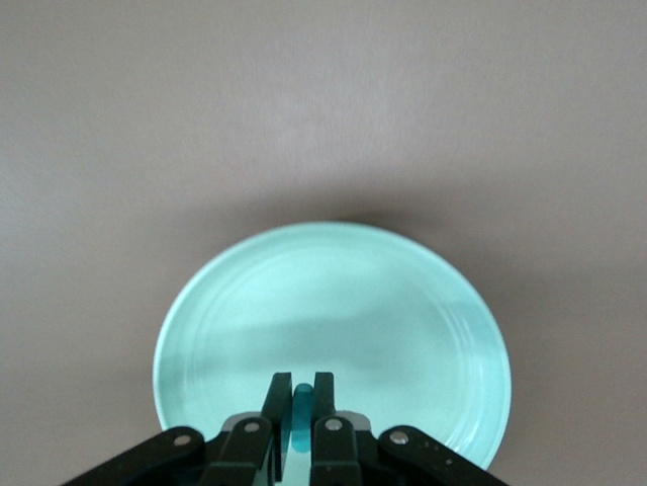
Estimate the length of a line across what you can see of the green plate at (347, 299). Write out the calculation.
True size ≈ 18.4 cm
Opposite edges: (166, 318), (506, 354)
Size in the image = √((506 - 166)² + (354 - 318)²) = 342 px
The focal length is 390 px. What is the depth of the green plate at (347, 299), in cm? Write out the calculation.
Depth = focal length × true size / size in the image = 390 × 18.4 / 342 = 21.0 cm
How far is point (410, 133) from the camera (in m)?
0.215
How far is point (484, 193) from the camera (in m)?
0.220
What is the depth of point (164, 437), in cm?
11.0
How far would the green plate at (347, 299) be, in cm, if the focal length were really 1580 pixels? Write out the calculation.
Depth = focal length × true size / size in the image = 1580 × 18.4 / 342 = 85.0 cm
